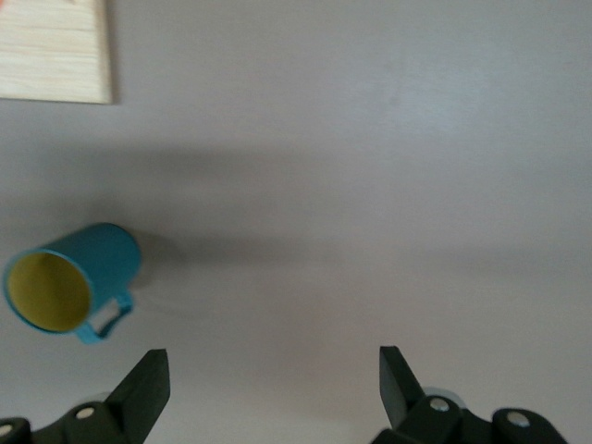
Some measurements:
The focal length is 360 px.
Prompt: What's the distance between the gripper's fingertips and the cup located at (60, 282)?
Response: Around 29.8 cm.

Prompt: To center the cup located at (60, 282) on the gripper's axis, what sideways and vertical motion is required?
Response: Left 22.6 cm; down 2.2 cm.

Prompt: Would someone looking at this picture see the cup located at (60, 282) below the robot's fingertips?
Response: No.

